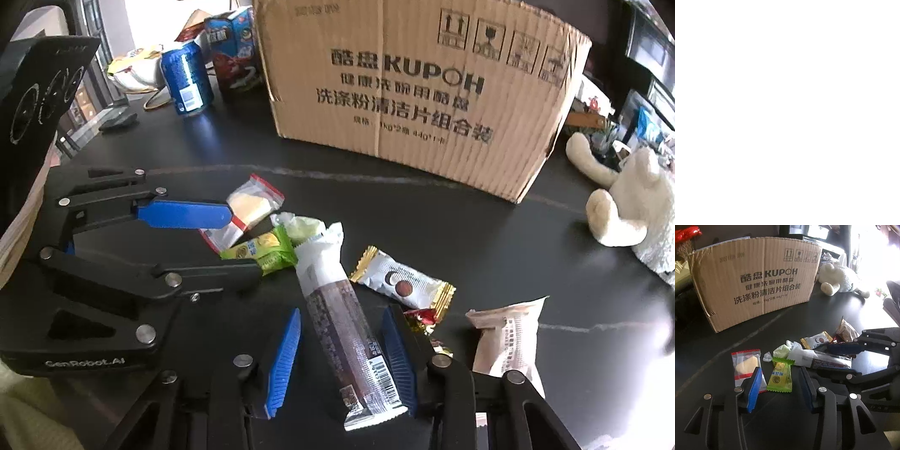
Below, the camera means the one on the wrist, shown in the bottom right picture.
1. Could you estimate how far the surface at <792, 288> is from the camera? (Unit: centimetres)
19.7 centimetres
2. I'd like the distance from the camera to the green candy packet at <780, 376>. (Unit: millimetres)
128 millimetres
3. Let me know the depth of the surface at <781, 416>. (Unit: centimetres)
10.4 centimetres
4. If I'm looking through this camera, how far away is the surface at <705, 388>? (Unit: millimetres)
106 millimetres
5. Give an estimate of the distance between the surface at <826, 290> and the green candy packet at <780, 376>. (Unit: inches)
11.2 inches
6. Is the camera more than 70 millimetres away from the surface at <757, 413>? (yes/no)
Yes
